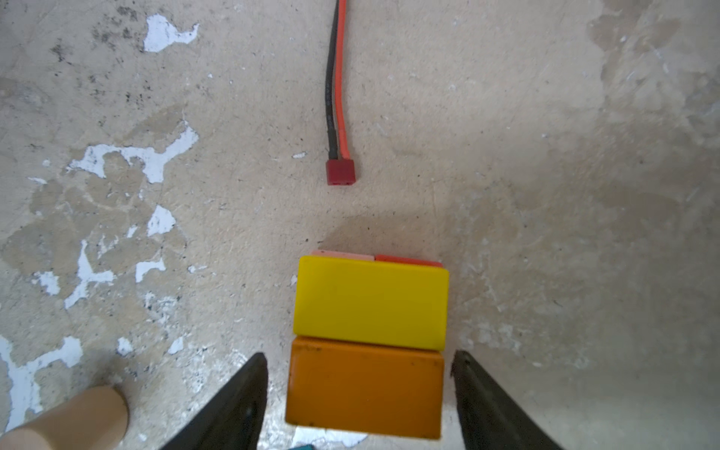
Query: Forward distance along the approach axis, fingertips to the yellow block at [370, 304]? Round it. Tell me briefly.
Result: Approximately 1 cm.
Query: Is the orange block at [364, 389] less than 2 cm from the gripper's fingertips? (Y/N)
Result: Y.
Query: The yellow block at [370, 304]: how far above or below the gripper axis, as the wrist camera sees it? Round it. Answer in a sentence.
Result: Nudge it 2 cm up.
